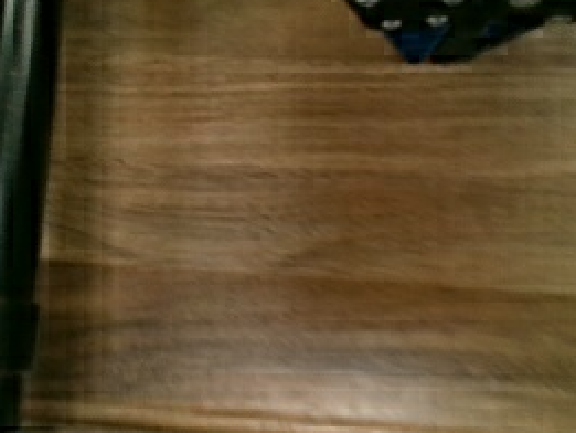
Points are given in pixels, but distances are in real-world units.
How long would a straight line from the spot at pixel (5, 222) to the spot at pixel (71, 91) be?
10.0 centimeters
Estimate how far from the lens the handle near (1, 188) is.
19.5 centimeters
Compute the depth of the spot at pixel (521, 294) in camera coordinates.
24.3 centimeters
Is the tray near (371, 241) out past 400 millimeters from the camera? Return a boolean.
false
